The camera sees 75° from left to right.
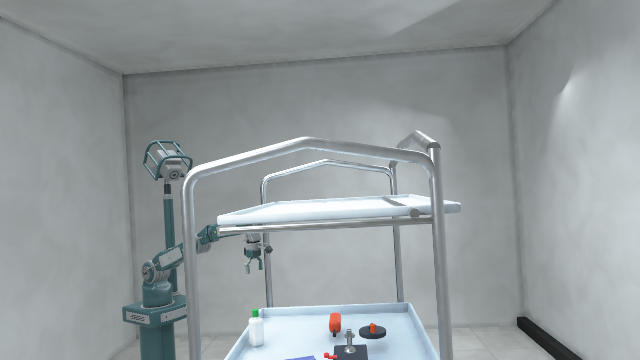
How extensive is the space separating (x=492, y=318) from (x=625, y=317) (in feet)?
5.038

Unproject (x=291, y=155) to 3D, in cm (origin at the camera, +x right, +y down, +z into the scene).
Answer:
(-27.3, -23.4, 397.3)

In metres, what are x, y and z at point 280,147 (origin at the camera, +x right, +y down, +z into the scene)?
(-0.106, -0.087, 1.117)

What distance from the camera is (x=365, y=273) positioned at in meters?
3.917

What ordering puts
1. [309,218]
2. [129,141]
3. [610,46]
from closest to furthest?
[309,218]
[610,46]
[129,141]

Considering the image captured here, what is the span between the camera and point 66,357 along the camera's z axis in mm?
3078

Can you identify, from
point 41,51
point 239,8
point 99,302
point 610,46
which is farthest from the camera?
point 99,302

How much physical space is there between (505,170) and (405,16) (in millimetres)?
1742

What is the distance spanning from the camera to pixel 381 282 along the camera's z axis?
3.906 m

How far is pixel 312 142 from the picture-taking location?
1.111m

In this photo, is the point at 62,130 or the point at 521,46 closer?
the point at 62,130

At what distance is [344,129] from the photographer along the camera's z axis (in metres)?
3.940

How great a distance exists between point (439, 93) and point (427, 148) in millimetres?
2986

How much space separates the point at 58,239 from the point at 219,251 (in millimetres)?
1372

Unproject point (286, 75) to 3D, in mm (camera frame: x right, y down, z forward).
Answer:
(-321, -1002, 3982)

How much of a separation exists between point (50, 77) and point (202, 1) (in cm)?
139.3

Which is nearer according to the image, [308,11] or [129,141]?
[308,11]

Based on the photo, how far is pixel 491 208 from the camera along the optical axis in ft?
12.605

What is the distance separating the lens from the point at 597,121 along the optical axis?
2.542m

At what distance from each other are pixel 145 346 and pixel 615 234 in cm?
267.7

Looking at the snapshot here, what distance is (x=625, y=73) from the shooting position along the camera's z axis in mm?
2265

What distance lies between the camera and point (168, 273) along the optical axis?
7.027ft

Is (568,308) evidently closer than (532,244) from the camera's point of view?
Yes
